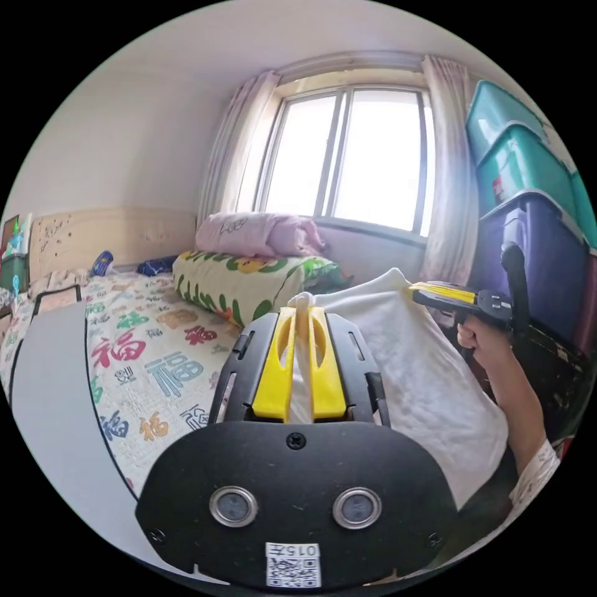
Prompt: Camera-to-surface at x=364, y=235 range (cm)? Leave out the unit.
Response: 106

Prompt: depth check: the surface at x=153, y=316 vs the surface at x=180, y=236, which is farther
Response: surface at x=180, y=236

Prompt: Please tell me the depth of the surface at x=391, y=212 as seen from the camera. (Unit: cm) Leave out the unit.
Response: 117

